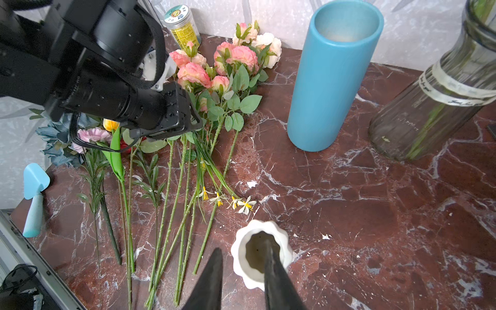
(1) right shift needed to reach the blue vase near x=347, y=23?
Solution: yes
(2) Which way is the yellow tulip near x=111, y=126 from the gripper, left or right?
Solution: left
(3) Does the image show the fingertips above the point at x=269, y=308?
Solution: yes
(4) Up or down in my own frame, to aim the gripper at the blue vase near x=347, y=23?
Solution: up
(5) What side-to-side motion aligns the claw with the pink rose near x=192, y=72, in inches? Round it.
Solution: 5 in to the left
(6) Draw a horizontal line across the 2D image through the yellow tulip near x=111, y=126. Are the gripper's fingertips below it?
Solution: yes
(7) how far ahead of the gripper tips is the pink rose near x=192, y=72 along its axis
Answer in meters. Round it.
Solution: 0.37 m
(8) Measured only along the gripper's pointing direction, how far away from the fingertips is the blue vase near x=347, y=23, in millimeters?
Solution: 190 mm
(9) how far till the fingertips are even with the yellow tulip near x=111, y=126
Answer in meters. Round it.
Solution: 0.32 m
